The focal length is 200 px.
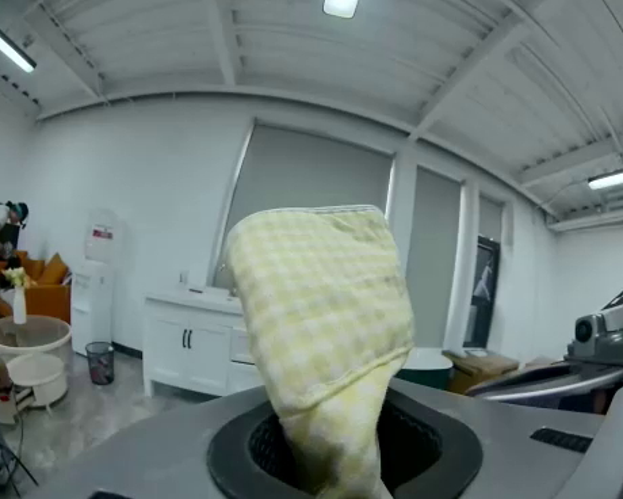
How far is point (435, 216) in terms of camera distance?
6.885ft

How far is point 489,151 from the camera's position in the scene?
185.1 cm

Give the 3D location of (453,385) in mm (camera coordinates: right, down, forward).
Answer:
(1154, 1111, 1222)

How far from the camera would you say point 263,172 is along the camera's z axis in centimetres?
196.2

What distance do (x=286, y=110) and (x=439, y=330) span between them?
9.529ft

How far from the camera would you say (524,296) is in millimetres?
1942

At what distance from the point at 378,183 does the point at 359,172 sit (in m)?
0.235

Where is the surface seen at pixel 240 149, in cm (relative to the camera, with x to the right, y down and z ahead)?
(-68.2, -95.0, 186.2)

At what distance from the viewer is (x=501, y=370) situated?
1.089 m

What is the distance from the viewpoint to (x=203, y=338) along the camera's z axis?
3.795 feet

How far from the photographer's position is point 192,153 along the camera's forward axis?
1.779 meters

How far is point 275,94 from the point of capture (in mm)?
1767

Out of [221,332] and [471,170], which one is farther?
[471,170]

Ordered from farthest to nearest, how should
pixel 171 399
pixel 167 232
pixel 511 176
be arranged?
1. pixel 511 176
2. pixel 167 232
3. pixel 171 399

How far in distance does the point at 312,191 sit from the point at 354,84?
1.129 metres

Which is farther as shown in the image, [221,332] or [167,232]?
[167,232]

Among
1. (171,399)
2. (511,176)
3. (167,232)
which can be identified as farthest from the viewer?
(511,176)

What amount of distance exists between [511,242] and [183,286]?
149.66 inches

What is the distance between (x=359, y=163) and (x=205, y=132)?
1582mm

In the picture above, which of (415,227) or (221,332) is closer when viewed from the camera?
(221,332)

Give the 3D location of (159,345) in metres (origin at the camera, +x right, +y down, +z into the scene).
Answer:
(-1.021, 0.591, 1.116)

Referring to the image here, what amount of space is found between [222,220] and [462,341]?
9.163 ft

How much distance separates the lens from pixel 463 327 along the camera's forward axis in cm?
181.4
